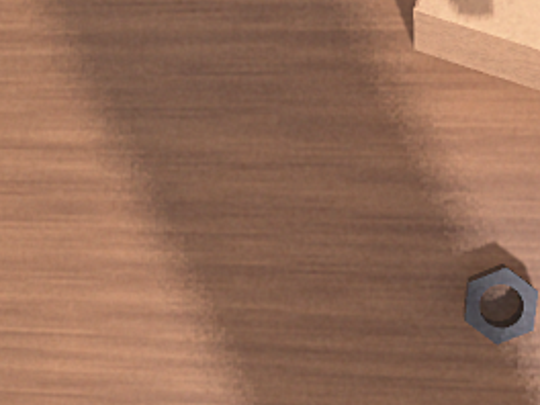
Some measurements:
[request] Work out how far the spot at (330, 43) is from the camera's viewpoint. Report lengths in centimetres.
[reply] around 23.9 centimetres
[request] How far does the camera sit from the nut at (516, 320), in centimetres?
[reply] around 22.5 centimetres
[request] depth of the spot at (111, 350)
Report lengths in centimetres.
[reply] around 25.6 centimetres
[request] How far is the nut at (516, 320) from the spot at (258, 401), in centimetres?
[reply] around 8.2 centimetres
[request] please estimate depth for the spot at (111, 39)
Report lengths in centimetres.
[reply] around 25.1 centimetres
